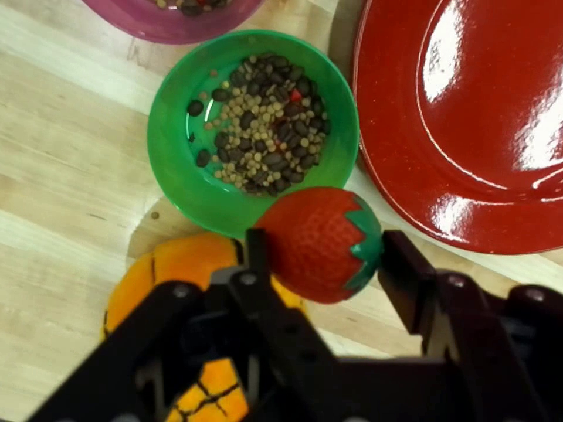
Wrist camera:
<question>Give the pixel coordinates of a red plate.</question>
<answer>[412, 200]</answer>
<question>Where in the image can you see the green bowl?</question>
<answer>[166, 135]</answer>
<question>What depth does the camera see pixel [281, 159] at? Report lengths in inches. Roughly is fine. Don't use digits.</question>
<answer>eleven inches</answer>
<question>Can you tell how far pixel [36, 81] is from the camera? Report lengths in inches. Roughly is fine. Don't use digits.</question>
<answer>ten inches</answer>
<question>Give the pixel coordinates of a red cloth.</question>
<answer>no red cloth in view</answer>
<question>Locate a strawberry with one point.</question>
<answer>[316, 248]</answer>
